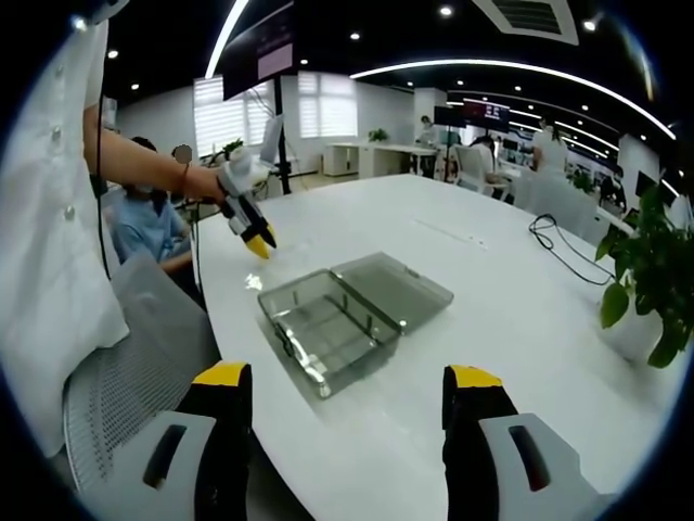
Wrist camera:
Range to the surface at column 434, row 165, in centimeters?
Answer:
~402 cm
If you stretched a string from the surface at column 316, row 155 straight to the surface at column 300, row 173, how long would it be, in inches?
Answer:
~22 in
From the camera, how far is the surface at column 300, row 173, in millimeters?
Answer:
~4964 mm
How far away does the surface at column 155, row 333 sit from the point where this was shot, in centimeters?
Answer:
~19 cm
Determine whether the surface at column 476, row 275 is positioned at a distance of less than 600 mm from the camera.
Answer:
Yes
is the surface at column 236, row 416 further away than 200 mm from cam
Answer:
No
